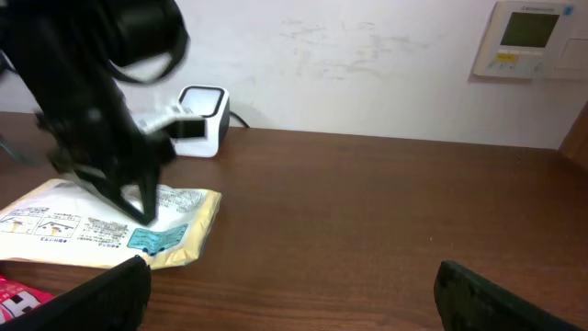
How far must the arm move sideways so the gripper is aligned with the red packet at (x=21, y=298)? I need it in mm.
From here, 218 mm left.
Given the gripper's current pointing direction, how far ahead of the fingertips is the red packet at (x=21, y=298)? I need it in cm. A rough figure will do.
10 cm ahead.
